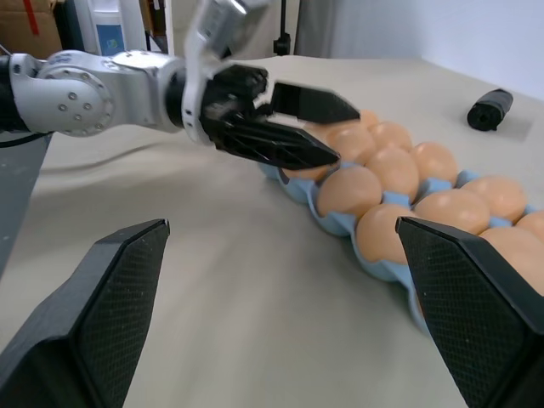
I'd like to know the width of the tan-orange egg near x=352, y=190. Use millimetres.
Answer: 43 millimetres
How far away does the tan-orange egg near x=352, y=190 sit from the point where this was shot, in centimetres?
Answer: 22.4 centimetres
